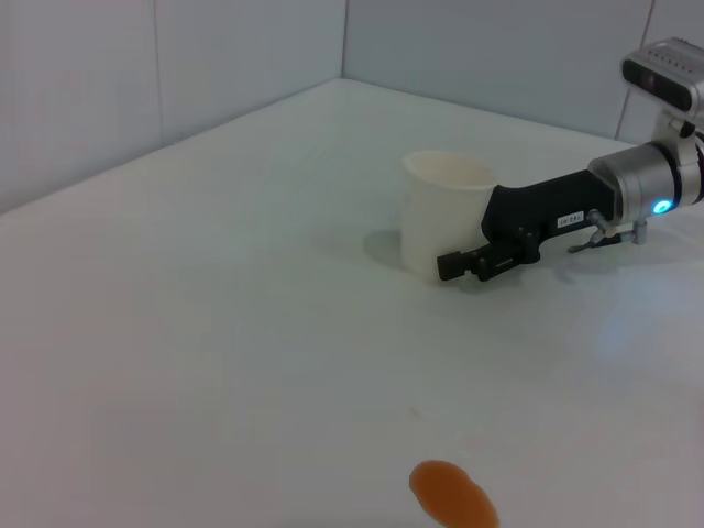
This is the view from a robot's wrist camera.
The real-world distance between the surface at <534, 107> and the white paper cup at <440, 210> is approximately 46.3 centimeters.
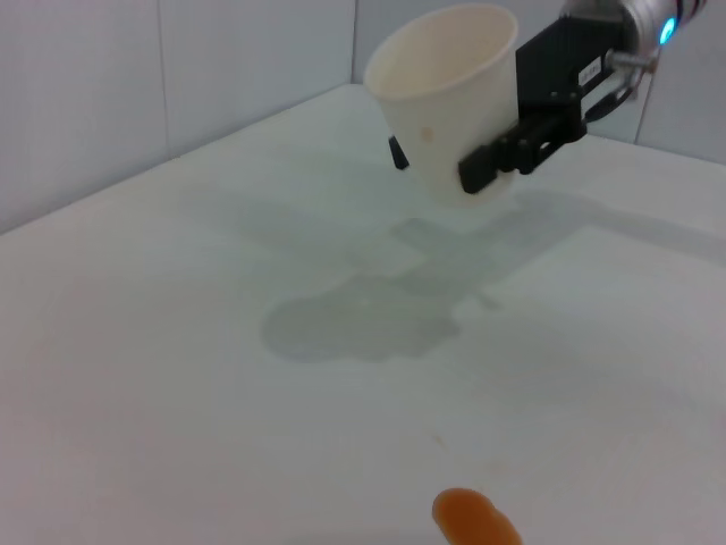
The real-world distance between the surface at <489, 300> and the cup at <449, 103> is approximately 20.2 centimeters.
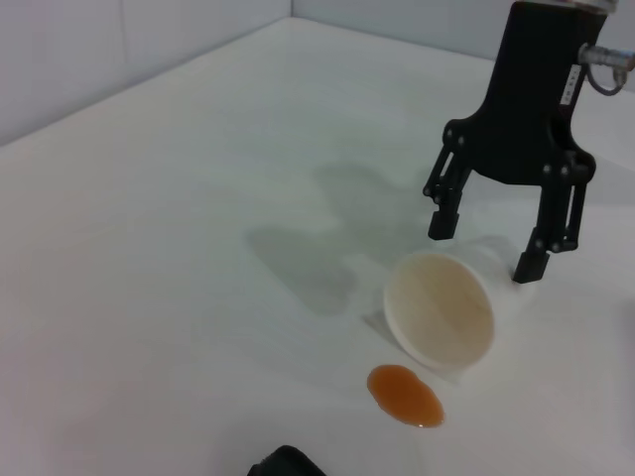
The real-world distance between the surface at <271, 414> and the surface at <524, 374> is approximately 15.4 centimeters.
